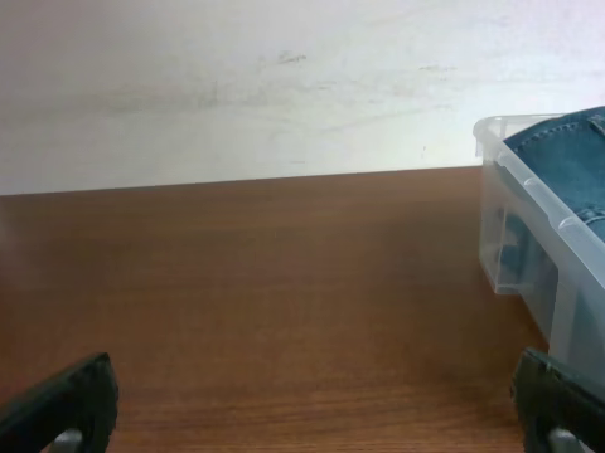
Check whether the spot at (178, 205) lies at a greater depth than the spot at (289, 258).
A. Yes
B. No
A.
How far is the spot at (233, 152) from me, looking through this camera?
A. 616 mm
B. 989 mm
A.
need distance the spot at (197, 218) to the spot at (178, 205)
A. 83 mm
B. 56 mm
B.
